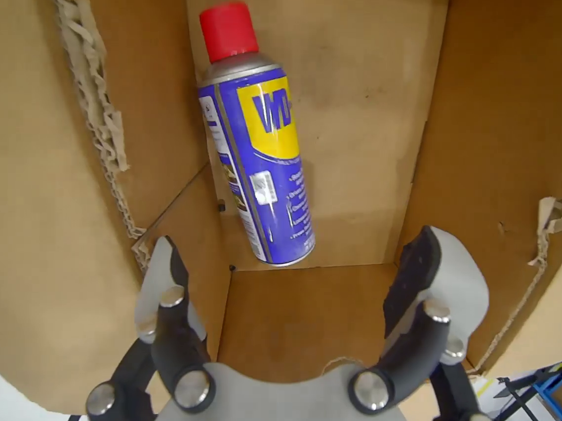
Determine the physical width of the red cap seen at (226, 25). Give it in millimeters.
32 millimeters

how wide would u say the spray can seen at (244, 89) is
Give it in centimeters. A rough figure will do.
6 centimeters

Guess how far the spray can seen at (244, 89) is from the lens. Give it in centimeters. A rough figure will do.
15 centimeters

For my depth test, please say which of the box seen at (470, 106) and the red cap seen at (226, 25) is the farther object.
the box

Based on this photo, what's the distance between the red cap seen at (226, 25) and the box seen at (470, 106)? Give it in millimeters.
188 millimeters

